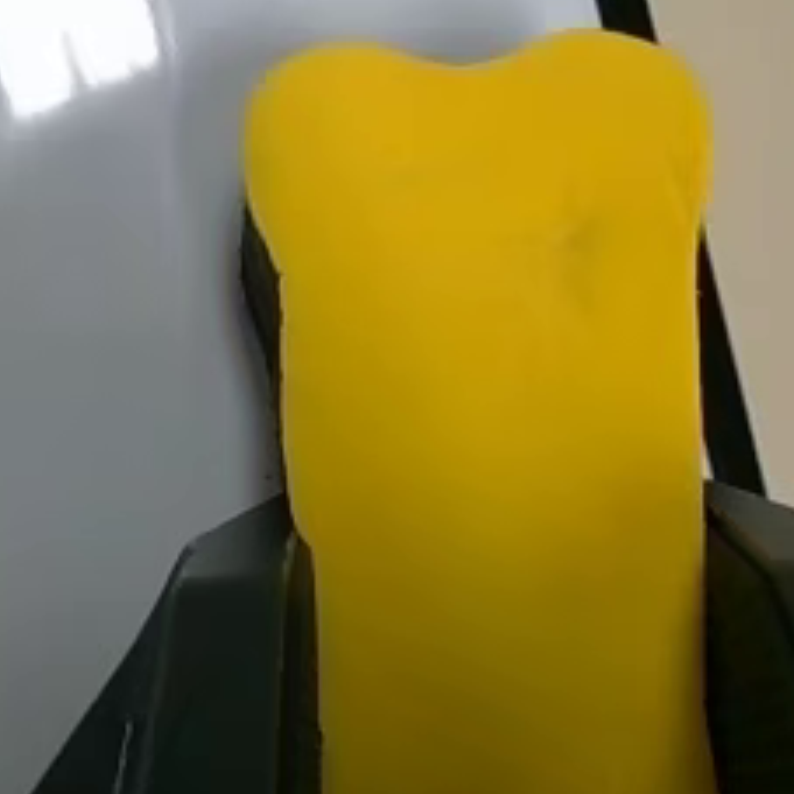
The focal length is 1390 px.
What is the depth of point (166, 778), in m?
0.067
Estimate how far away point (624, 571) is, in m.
0.088
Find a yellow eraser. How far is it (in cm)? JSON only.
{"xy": [473, 225], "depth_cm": 9.5}
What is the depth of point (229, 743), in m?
0.069
